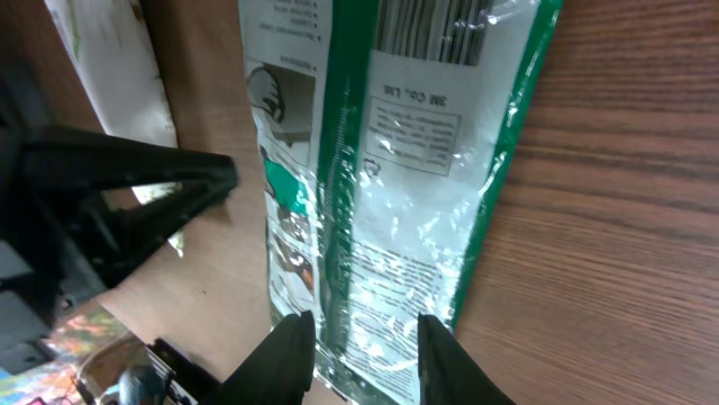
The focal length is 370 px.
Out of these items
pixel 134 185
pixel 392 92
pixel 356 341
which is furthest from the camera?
pixel 356 341

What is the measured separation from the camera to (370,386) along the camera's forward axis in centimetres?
22.5

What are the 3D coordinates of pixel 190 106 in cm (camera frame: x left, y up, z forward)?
(11.5, 6.6, 25.2)

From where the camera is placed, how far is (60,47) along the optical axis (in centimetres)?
36.7

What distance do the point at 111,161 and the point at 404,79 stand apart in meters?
0.125

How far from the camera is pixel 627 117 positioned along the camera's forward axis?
0.347 feet

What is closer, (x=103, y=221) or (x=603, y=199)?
(x=603, y=199)

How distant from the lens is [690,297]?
4.44 inches

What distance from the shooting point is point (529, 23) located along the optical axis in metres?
0.105

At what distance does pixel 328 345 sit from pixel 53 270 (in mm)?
147

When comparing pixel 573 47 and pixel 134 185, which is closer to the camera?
pixel 573 47

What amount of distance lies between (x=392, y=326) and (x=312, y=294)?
5.1 centimetres

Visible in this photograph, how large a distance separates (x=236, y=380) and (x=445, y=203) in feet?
0.327

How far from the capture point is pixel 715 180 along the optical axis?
9.9 cm

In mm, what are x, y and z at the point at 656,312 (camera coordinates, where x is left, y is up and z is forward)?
(-100, -37, 120)

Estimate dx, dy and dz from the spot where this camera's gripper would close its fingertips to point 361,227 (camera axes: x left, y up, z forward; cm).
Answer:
(-0.2, 2.3, 7.0)

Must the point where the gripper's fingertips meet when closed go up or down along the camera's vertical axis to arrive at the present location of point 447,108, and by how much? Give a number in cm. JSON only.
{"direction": "up", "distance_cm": 6.6}

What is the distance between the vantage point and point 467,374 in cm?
6.3

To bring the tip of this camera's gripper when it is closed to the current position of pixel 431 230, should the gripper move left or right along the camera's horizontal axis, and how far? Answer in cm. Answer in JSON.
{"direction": "right", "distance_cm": 3.1}

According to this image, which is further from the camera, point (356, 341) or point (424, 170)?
point (356, 341)

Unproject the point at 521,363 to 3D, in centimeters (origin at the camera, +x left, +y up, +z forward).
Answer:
(-7.4, -7.3, 16.2)

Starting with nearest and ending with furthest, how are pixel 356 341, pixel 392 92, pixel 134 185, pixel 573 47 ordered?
pixel 573 47
pixel 392 92
pixel 134 185
pixel 356 341

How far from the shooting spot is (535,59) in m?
0.109

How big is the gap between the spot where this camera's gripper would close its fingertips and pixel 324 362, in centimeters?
16.7

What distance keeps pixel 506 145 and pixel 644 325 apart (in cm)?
7.8

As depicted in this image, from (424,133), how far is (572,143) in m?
0.048

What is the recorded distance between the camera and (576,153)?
0.385 feet
